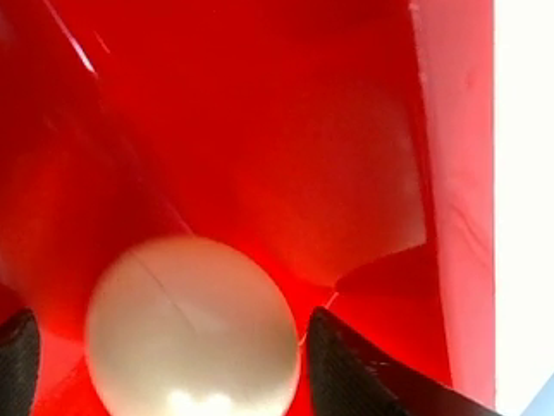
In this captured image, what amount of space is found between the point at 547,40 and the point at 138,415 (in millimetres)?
229

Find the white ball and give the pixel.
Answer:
(190, 368)

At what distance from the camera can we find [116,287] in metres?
0.142

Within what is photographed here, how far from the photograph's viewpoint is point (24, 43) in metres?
0.113

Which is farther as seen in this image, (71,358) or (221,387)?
(71,358)

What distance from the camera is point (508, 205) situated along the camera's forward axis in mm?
348

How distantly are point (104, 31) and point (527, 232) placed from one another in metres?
0.326

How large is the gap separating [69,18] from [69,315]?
0.236 ft

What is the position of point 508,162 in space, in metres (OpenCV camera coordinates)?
(0.102, -0.020, 0.320)

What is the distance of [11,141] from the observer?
0.394ft

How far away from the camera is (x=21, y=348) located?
0.413ft

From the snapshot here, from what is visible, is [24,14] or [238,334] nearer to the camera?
[24,14]

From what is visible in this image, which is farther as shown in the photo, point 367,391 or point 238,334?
point 238,334

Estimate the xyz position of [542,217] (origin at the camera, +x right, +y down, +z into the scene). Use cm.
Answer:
(14.7, 0.6, 40.0)

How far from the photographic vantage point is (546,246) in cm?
43.4

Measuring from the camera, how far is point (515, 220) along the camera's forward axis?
0.368m

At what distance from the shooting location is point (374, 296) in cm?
13.3

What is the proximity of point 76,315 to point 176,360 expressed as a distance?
0.035 meters
